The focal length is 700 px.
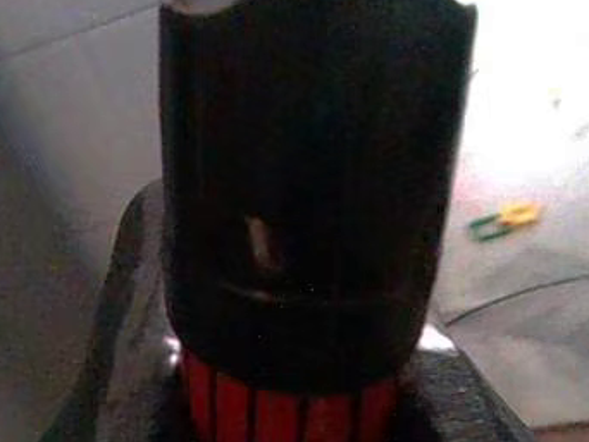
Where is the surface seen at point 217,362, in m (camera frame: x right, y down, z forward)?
(-0.007, 0.012, 0.059)

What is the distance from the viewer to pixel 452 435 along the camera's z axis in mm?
63

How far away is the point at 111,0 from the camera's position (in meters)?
0.74

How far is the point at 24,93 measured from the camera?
79.5 cm

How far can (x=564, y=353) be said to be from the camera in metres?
1.12

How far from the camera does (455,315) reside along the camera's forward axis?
125.6 cm

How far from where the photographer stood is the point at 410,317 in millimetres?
58

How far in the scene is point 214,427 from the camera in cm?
6.2

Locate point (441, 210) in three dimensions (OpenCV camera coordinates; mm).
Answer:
(12, -1, 57)

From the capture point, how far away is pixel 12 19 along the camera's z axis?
2.470 ft

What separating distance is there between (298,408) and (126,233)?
3.8 cm

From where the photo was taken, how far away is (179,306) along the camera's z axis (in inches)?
2.35

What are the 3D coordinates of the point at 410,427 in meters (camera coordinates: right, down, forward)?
(0.011, 0.020, 0.067)
